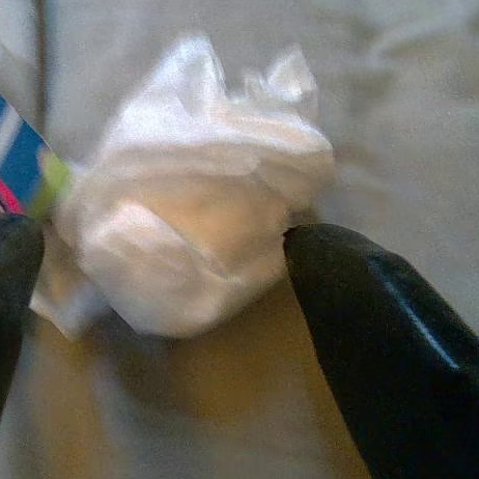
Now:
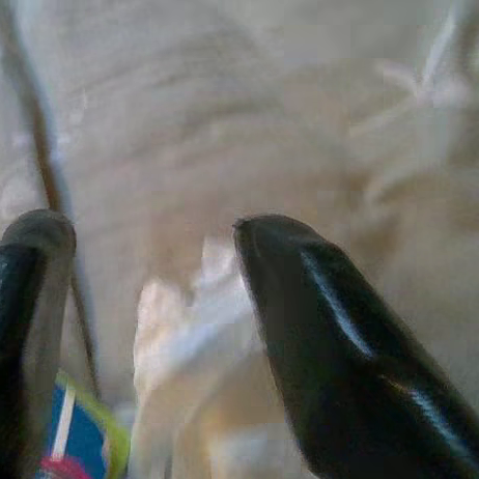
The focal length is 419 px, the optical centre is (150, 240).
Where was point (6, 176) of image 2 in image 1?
out of view
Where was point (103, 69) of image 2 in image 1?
out of view
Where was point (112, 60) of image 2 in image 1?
out of view
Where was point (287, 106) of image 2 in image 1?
out of view
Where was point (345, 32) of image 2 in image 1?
out of view
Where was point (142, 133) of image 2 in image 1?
out of view
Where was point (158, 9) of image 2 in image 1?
out of view
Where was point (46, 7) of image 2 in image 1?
out of view
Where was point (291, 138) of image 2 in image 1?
out of view
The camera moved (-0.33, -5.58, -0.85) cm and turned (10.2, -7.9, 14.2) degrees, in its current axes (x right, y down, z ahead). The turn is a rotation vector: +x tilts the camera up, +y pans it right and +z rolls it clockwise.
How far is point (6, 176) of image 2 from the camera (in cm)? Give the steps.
In image 1: out of view, so can't triangulate
Estimated depth ~ 21.9 cm
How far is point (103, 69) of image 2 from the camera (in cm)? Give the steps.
In image 1: out of view, so can't triangulate
Estimated depth ~ 25.7 cm
